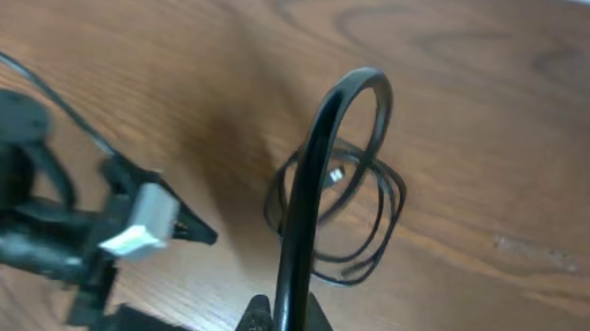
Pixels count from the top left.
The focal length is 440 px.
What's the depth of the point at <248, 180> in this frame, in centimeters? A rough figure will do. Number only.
53

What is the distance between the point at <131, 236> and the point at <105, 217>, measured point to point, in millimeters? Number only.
27

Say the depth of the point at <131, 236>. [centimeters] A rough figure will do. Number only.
28

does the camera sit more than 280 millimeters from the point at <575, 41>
Yes

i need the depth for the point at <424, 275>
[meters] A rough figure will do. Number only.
0.48

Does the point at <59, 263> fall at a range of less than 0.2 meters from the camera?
No

